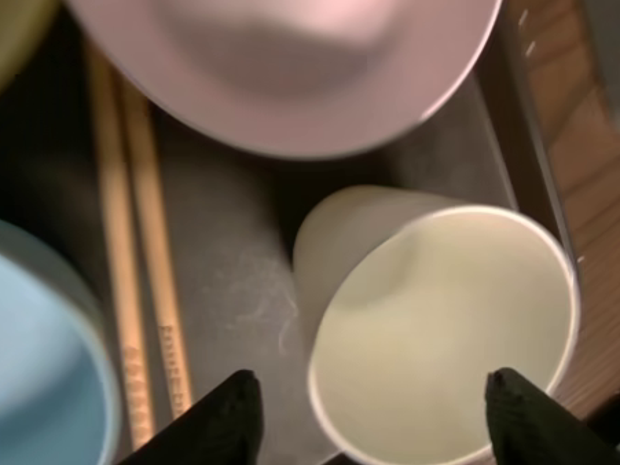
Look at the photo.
What's the offset between my fingertips and the black tray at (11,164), per axis of my own frame, in inches? Just the number. Count right and up and forward as positive. Answer: [-4.5, 1.2, 2.6]
